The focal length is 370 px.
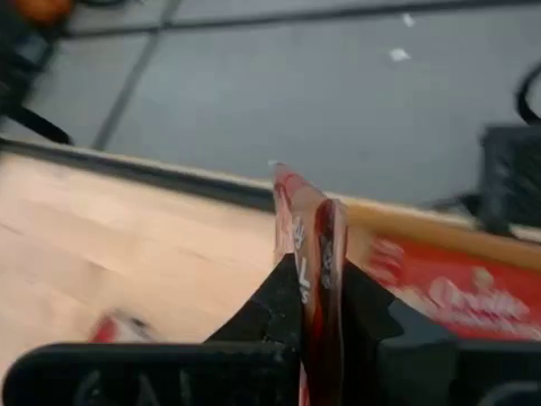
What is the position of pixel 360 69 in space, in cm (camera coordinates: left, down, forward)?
(-35.3, -52.7, 143.9)

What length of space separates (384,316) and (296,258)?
0.030m

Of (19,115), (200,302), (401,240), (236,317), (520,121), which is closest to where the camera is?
(236,317)

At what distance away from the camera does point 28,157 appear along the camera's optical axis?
599 mm

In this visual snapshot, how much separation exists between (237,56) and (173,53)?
46.5 centimetres

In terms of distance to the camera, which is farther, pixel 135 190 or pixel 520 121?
pixel 520 121

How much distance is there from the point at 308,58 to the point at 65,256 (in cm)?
137.8

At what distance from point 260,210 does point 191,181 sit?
0.306ft

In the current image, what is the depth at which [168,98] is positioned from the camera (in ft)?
6.158

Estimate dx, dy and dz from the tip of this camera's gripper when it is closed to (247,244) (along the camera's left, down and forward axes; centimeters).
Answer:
(3.3, 2.2, 25.4)

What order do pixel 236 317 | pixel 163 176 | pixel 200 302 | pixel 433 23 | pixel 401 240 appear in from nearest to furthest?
pixel 236 317
pixel 401 240
pixel 200 302
pixel 163 176
pixel 433 23

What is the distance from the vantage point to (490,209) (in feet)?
0.809

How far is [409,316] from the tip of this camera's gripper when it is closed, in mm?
45

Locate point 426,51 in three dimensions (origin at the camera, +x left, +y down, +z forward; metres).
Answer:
(-0.575, -0.559, 1.342)

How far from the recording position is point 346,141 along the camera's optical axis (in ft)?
4.391

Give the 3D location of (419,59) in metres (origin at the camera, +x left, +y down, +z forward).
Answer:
(-0.550, -0.529, 1.340)

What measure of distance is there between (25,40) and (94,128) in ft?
3.682

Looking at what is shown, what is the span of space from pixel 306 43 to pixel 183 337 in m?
1.541

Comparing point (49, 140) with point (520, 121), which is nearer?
point (49, 140)

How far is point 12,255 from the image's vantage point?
20.38 inches

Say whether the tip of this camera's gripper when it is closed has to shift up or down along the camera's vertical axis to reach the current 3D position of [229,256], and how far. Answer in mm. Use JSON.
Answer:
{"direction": "down", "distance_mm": 35}

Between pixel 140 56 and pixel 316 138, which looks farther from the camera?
pixel 140 56

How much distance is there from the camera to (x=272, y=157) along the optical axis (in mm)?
1452

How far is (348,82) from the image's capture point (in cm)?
143.6

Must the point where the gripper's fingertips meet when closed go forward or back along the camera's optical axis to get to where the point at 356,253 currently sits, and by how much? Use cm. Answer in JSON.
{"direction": "forward", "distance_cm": 16.4}

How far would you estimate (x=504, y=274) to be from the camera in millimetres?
233

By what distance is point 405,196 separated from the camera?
116.7 cm
